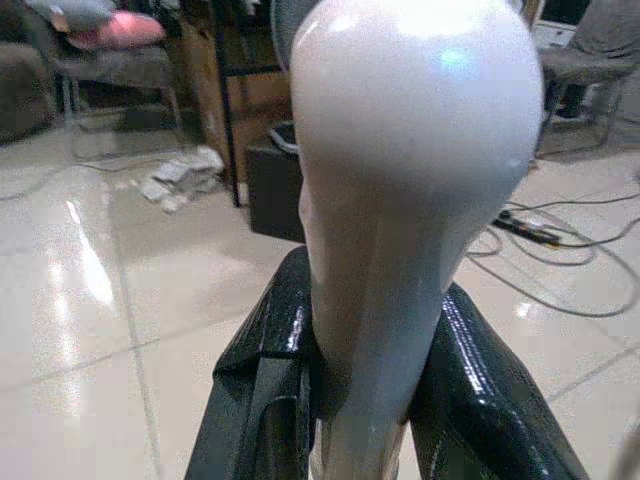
Of the two, pixel (x=228, y=359) and pixel (x=88, y=331), the one nearest the camera is pixel (x=228, y=359).
The distance between the lens and pixel (x=157, y=314) is ninety-eight centimetres.
Looking at pixel (x=283, y=58) and pixel (x=408, y=335), what sits nearer the lens is pixel (x=408, y=335).
Straight-line distance, pixel (x=283, y=58) to pixel (x=51, y=20): ninety-two centimetres.
